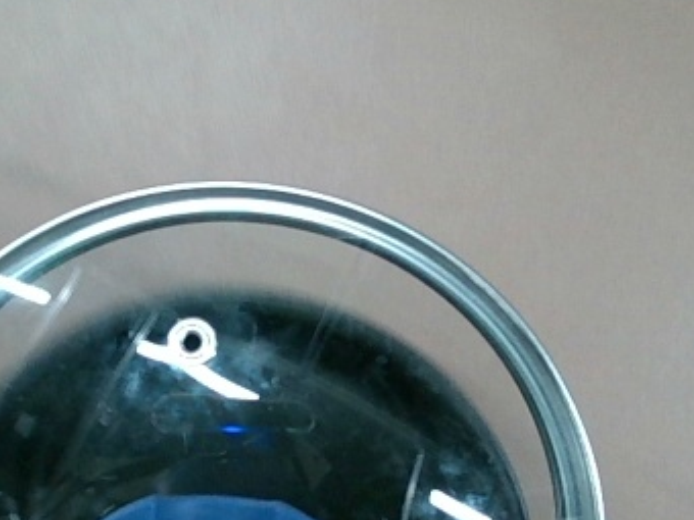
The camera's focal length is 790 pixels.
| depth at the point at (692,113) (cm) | 30.9 |
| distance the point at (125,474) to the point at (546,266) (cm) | 18.9 |
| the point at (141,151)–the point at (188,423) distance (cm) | 14.4 |
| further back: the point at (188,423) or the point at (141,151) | point at (141,151) |
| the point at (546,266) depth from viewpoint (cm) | 30.2 |
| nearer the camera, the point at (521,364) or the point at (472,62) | point at (521,364) |
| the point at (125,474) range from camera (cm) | 16.2 |
